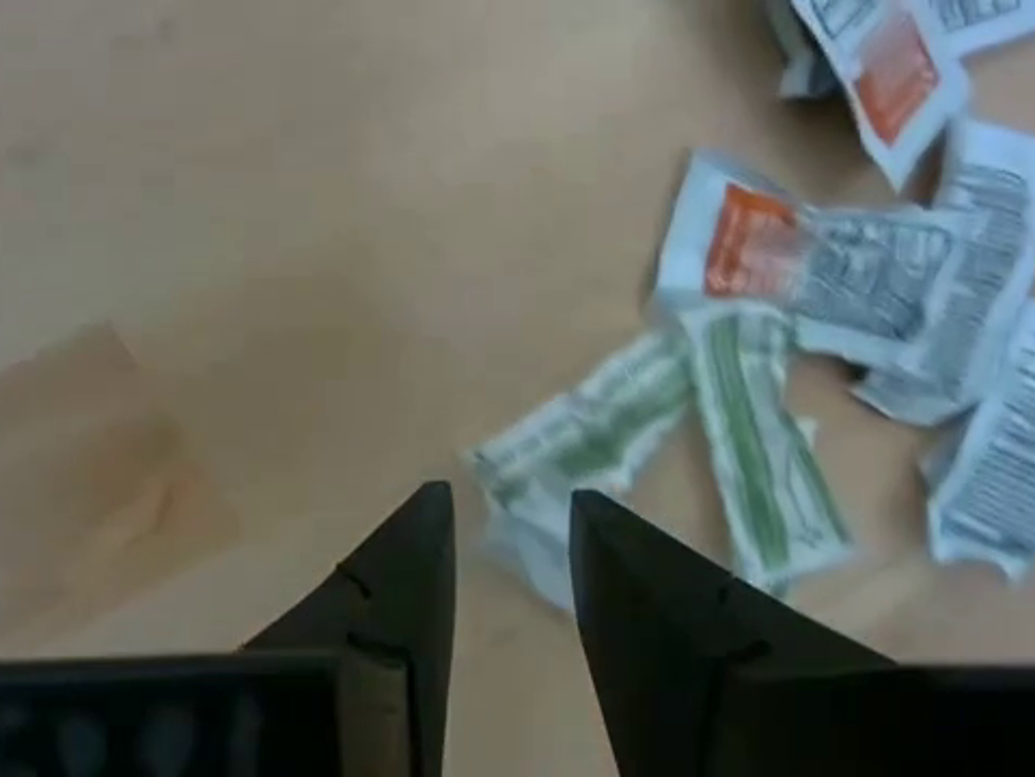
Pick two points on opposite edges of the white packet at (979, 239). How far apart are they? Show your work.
True span ≈ 6.0 cm
Edge pixels: (913, 421), (1019, 133)
Span in the image = √((1019 − 913)² + (421 − 133)²) = 307 px
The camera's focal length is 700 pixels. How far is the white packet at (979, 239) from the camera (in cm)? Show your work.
Depth = focal length × true span / span in the image = 700 × 6.0 / 307 = 13.7 cm
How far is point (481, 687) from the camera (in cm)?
13.9
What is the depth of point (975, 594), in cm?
16.2
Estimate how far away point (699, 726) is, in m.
0.063
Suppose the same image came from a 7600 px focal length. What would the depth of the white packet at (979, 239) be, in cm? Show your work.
Depth = focal length × true span / span in the image = 7600 × 6.0 / 307 = 148.5 cm
